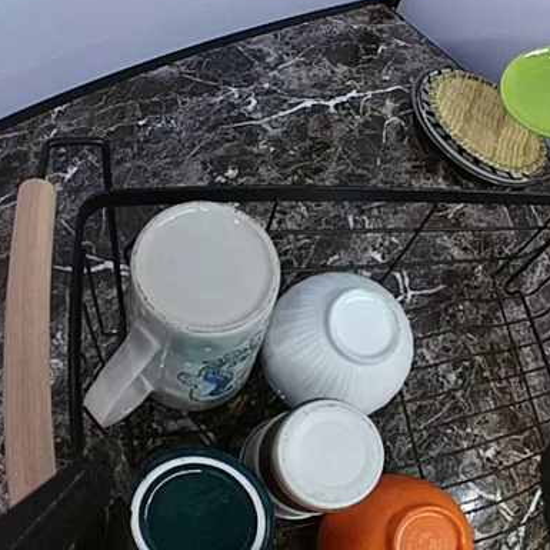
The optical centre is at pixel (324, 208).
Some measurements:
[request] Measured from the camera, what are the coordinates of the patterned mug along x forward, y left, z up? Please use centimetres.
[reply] (23.2, 5.8, -2.7)
